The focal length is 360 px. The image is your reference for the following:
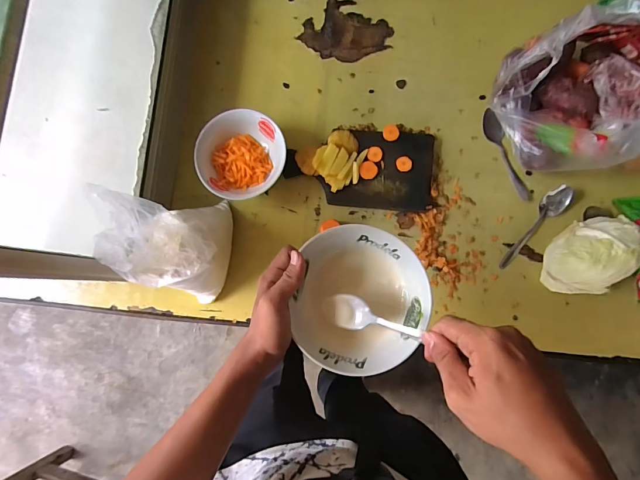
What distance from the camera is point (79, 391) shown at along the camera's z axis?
145.8 centimetres

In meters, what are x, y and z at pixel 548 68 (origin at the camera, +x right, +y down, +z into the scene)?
(0.349, -0.262, 0.555)

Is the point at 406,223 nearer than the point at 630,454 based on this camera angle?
Yes

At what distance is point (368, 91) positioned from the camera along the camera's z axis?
69.7 cm

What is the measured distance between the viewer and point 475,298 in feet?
2.050

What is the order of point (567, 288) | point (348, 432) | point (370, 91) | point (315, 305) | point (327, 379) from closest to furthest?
point (315, 305) → point (348, 432) → point (567, 288) → point (370, 91) → point (327, 379)

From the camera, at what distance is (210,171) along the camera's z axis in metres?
0.645

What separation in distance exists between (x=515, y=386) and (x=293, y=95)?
0.617 metres

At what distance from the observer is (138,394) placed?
1442 mm

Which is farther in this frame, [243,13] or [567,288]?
[243,13]

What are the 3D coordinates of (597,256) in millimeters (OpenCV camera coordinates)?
(415, 24, 545)

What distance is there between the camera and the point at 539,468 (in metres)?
0.247

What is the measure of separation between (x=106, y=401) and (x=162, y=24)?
1.427m

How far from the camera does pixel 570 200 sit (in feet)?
2.068

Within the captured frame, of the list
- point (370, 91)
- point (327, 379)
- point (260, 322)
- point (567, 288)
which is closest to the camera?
point (260, 322)

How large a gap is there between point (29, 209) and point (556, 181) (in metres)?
0.977

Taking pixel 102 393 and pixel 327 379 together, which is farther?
pixel 102 393

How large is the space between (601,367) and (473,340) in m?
1.572

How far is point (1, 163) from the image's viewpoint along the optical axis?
2.027 ft

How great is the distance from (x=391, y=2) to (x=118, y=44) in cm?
52.2

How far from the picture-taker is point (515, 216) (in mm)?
644

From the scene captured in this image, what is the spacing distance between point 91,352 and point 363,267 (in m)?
1.519

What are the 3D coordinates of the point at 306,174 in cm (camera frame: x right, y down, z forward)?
(-2.4, -12.0, 66.0)
